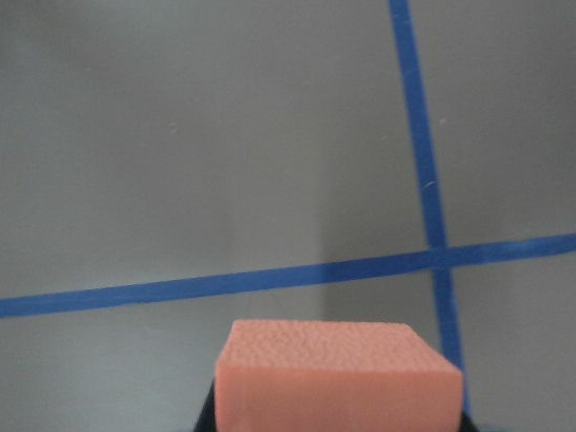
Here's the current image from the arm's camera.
Query: what is distance of the surface at (x=431, y=225) to the camera
(Unit: cm) Use a full sentence.
Result: Judging by eye, the surface at (x=431, y=225) is 24.1 cm from the camera.
Query: what is distance of the surface at (x=131, y=94) to the camera
(Unit: cm) Use a full sentence.
Result: Judging by eye, the surface at (x=131, y=94) is 25.2 cm from the camera.
Query: what is distance of the surface at (x=319, y=210) to the camera
(Unit: cm) Use a full sentence.
Result: Judging by eye, the surface at (x=319, y=210) is 24.4 cm from the camera.
Query: what is distance of the surface at (x=420, y=424) to the camera
(Unit: cm) Use a full sentence.
Result: Judging by eye, the surface at (x=420, y=424) is 12.0 cm from the camera.
